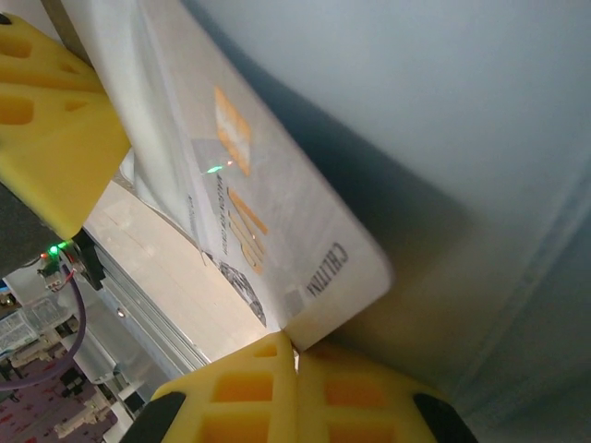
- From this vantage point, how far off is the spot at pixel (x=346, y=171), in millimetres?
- 62 millimetres
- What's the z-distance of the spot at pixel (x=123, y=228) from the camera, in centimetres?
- 18.4 centimetres
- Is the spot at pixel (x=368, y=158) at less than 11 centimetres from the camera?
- yes
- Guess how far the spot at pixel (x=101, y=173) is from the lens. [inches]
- 4.0 inches
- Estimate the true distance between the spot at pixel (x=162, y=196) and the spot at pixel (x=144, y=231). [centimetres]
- 5.7 centimetres
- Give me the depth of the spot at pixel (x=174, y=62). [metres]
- 0.068 metres
